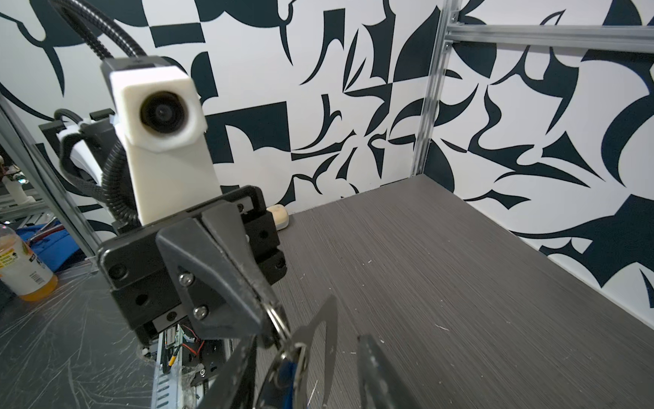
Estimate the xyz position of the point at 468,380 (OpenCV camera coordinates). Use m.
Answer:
(0.225, 0.264, 0.423)

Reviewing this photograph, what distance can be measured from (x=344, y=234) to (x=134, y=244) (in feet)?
1.914

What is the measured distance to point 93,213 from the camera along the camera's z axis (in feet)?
1.887

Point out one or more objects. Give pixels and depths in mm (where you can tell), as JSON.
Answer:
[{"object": "blue key", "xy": [280, 380], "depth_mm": 91}, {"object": "metal ring", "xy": [275, 320]}]

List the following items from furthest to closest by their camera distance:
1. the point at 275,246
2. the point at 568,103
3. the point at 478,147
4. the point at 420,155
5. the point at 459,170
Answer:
1. the point at 420,155
2. the point at 459,170
3. the point at 478,147
4. the point at 568,103
5. the point at 275,246

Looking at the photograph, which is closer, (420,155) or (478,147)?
(478,147)

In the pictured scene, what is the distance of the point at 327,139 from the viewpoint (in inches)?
29.96

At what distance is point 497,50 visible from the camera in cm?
64.0

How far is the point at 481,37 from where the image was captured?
0.644 m

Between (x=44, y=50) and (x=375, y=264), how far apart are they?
762mm

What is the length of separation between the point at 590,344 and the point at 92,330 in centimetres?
91.8

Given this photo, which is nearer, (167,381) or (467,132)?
(167,381)

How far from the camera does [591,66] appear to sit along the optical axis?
51.0 cm

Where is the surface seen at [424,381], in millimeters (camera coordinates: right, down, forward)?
(156, 267, 420)

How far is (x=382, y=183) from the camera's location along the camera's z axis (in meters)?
0.954

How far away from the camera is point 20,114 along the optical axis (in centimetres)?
44.1

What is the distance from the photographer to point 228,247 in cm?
12.3

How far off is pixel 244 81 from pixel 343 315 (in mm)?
538
